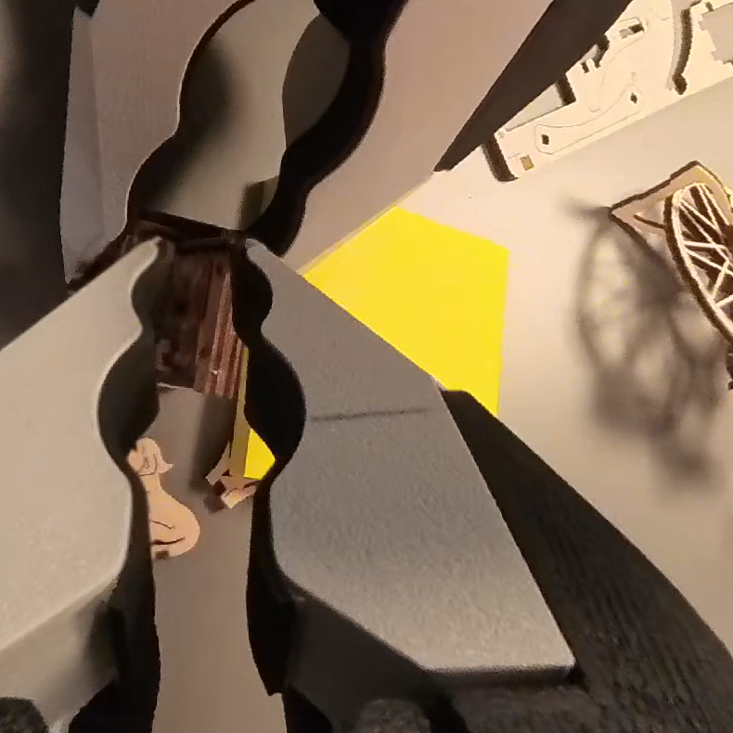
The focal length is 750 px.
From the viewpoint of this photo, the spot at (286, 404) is 9.8 cm away.
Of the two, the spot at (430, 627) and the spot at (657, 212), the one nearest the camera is the spot at (430, 627).
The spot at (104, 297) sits 10.7 cm from the camera.
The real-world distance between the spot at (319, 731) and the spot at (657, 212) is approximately 19.6 cm.
